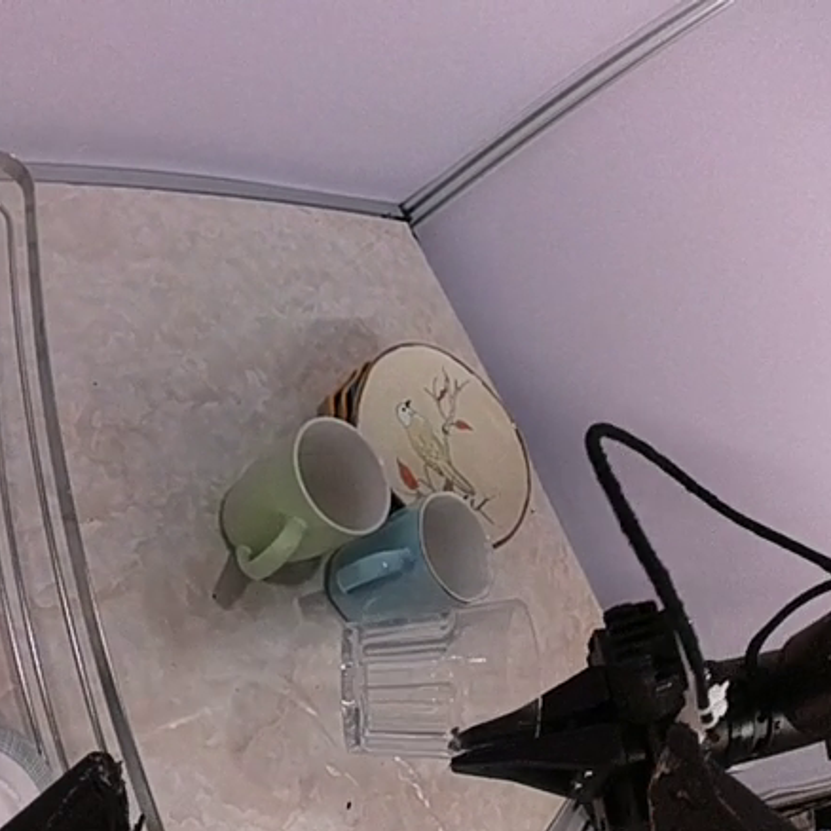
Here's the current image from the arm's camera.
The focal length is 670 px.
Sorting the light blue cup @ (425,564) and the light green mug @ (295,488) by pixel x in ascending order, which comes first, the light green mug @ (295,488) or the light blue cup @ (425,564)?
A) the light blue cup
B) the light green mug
B) the light green mug
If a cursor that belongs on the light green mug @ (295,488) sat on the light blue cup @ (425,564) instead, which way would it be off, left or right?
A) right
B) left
A) right
